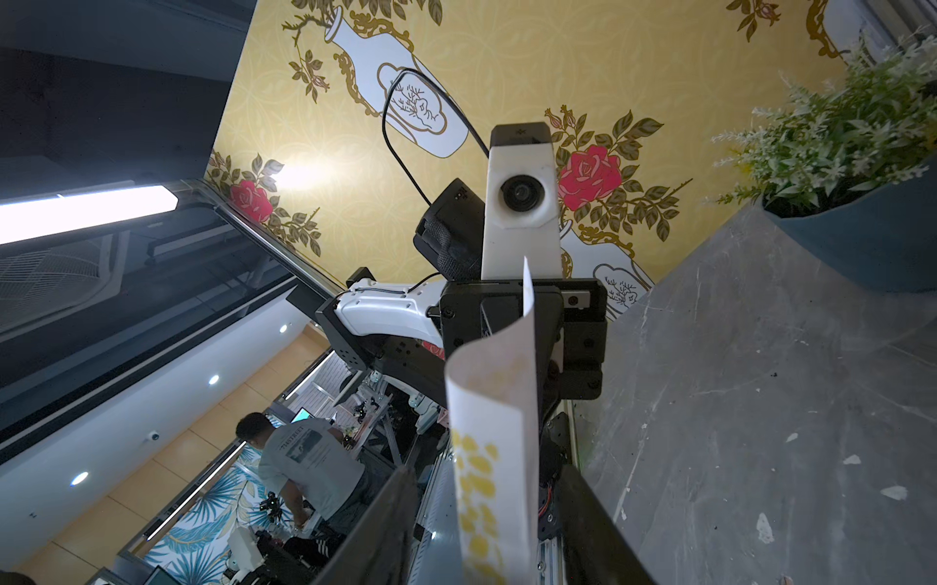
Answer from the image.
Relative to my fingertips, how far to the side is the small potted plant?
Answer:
Right by 25.9 centimetres.
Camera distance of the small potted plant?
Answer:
24.0 centimetres.
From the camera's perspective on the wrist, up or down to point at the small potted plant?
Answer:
Up.
